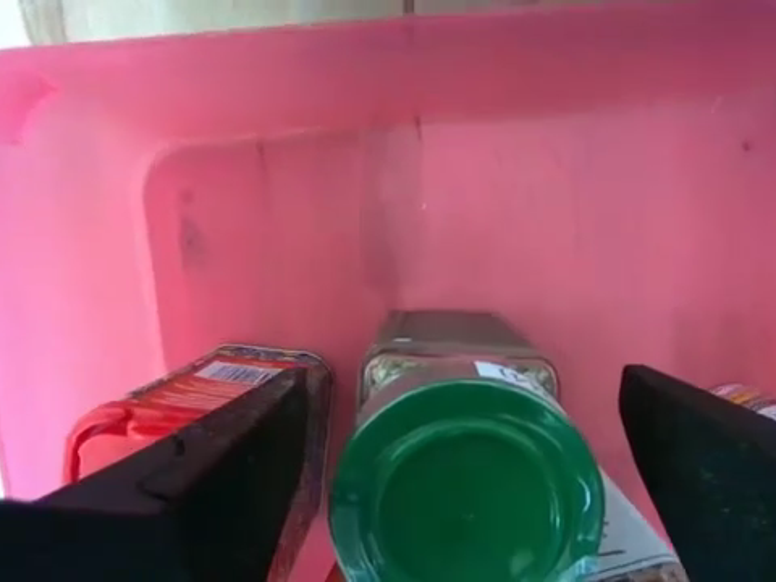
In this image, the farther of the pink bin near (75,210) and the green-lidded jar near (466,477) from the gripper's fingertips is the pink bin.
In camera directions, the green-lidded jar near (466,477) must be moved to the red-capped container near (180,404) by 0.06 meters to the left, 0.00 meters up and 0.03 meters forward.
